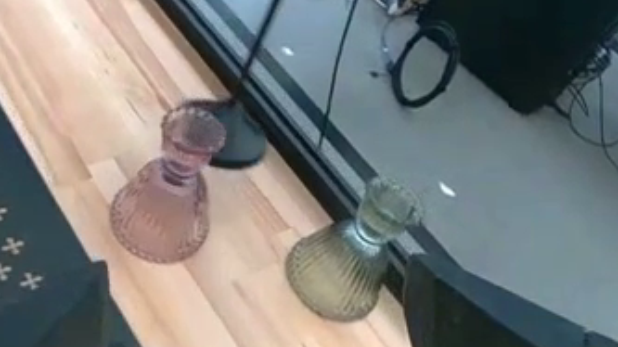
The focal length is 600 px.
pinkish holder position in the image ... x=158, y=197
deeper object, the point at x=492, y=112 vs the point at x=2, y=234 ... The point at x=492, y=112.
